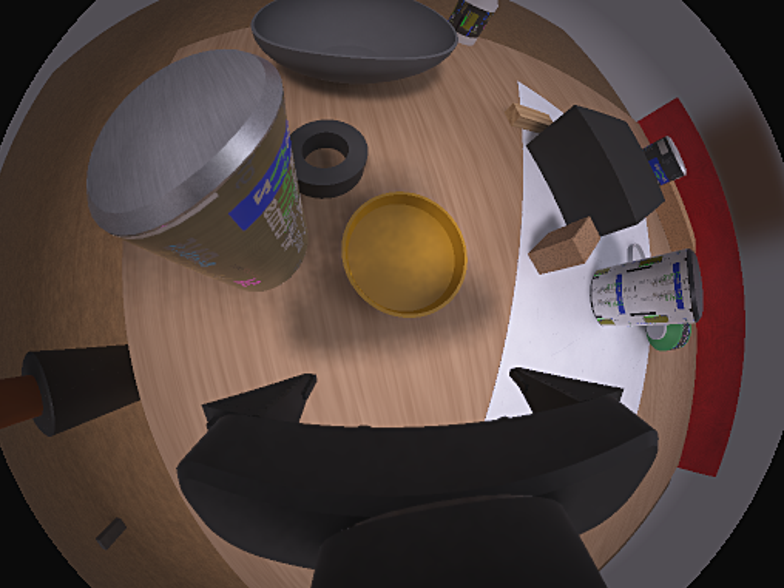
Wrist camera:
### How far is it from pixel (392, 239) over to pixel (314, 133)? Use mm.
95

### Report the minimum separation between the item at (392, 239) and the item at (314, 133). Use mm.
18

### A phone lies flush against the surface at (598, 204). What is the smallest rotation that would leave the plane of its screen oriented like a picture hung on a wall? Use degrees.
0

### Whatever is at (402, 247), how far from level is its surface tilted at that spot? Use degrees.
0

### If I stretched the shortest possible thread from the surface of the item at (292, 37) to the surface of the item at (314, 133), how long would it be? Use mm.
34

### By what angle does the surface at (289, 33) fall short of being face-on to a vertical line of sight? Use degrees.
45

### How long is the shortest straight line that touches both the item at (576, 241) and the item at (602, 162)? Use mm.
32

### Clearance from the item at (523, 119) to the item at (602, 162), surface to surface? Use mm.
14

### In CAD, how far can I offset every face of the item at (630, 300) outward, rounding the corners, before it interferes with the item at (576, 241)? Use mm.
58

